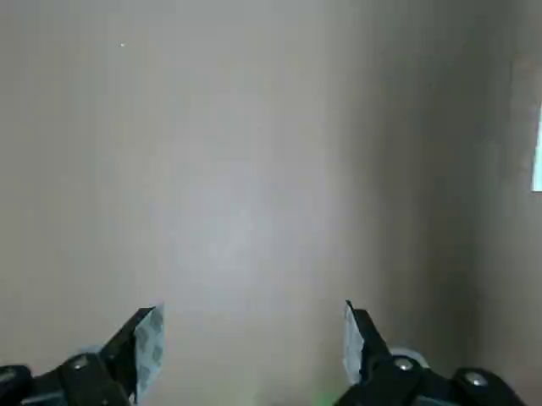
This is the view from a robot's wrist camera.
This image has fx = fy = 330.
Looking through the camera, the spot at pixel (312, 15) is about 0.54 m away.
In this image, the depth of the spot at pixel (138, 245) is roughly 0.64 m.
From the viewpoint of this photo, the spot at pixel (197, 73) is 0.57 m away.
The camera is separated from the spot at pixel (370, 290) by 0.63 m.
The distance from the camera to the spot at pixel (96, 21) is 0.57 m.
From the viewpoint of this photo, the spot at pixel (157, 182) is 0.62 m away.
Seen from the camera, the spot at pixel (100, 156) lies at a depth of 0.61 m.
